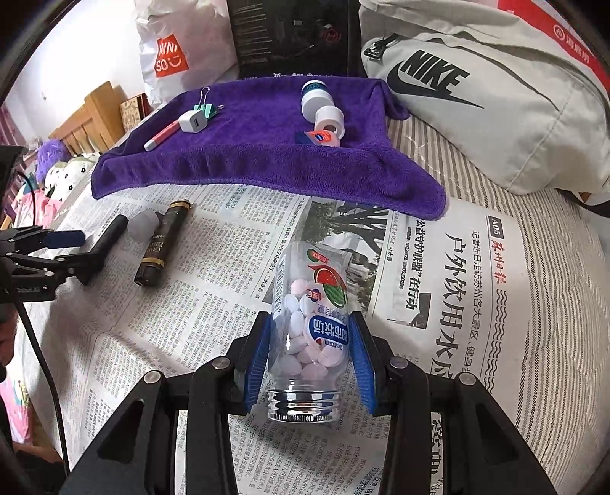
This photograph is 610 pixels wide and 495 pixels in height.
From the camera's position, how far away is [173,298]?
13.7 centimetres

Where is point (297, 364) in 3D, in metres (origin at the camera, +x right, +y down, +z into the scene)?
(-0.005, 0.044, 0.091)

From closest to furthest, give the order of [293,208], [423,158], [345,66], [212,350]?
[212,350] → [293,208] → [423,158] → [345,66]

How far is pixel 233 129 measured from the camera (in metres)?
0.241

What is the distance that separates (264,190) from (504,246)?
0.196 meters

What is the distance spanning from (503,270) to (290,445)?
0.171 m

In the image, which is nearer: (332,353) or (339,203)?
(332,353)

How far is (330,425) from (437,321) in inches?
3.25

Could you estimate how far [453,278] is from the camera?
0.130 metres

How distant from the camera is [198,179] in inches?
7.54

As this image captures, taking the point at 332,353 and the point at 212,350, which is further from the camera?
the point at 212,350

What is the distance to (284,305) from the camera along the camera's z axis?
0.104 meters

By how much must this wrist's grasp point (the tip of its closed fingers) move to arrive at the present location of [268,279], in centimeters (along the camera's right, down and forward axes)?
(-2.7, -2.4, 1.4)

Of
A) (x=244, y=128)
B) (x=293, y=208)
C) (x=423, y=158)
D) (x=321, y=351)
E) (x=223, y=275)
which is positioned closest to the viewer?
(x=321, y=351)

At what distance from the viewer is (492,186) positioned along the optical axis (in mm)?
183

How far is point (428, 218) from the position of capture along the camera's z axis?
153 millimetres

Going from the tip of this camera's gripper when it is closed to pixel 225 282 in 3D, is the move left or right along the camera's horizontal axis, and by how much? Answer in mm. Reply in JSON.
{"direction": "left", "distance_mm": 55}

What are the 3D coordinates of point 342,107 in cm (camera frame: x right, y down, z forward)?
(4.2, -19.4, 25.2)

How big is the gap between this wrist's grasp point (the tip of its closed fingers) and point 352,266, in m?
0.043

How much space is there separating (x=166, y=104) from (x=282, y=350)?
41.5cm

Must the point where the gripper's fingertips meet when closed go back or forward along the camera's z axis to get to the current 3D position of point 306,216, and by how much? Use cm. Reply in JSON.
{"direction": "forward", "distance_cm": 3.6}

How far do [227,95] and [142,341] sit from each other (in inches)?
14.22

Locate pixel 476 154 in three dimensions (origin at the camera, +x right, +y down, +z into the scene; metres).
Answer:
(0.178, -0.113, 0.185)

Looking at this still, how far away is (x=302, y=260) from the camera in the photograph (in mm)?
115

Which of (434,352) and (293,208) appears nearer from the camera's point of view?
(434,352)

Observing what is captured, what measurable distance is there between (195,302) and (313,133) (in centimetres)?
16.5

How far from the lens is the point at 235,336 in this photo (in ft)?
0.406
